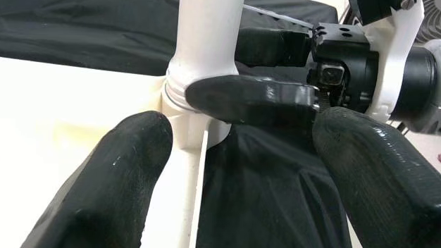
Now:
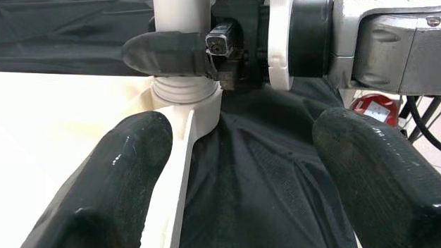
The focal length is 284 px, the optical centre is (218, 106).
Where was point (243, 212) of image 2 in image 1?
[247, 222]
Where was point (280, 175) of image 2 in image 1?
[283, 184]
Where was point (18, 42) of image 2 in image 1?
[3, 16]
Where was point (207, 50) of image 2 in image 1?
moved
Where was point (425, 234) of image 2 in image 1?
on the gripper
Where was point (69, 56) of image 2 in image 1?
[61, 37]
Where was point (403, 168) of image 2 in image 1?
on the gripper
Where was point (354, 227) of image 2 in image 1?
on the gripper
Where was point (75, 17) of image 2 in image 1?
out of view
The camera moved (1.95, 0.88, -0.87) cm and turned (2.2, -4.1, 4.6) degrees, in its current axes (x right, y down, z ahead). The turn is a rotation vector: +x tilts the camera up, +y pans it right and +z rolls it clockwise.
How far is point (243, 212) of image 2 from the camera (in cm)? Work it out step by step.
Same point in image 1: (247, 222)
Lens distortion: small
With the camera's turn undone = (247, 222) rotated by (-2.2, 4.1, -4.6) degrees = (278, 233)
Parallax in x = 278 - 243 = 35 px
Pixels from centre = 278 - 218 = 60 px
Depth = (focal length * move right - pixels from centre * move ahead) / parallax = (284 * 1.95 - 60 * (-0.87)) / 35 = (553.8 - (-52.2)) / 35 = 606 / 35 = 17.3 cm
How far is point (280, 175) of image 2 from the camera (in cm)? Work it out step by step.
Same point in image 1: (283, 184)
Lens distortion: small
With the camera's turn undone = (283, 184) rotated by (-2.2, 4.1, -4.6) degrees = (312, 191)
Parallax in x = 312 - 280 = 32 px
Pixels from centre = 312 - 218 = 94 px
Depth = (focal length * move right - pixels from centre * move ahead) / parallax = (284 * 1.95 - 94 * (-0.87)) / 32 = (553.8 - (-81.78)) / 32 = 635.58 / 32 = 19.9 cm
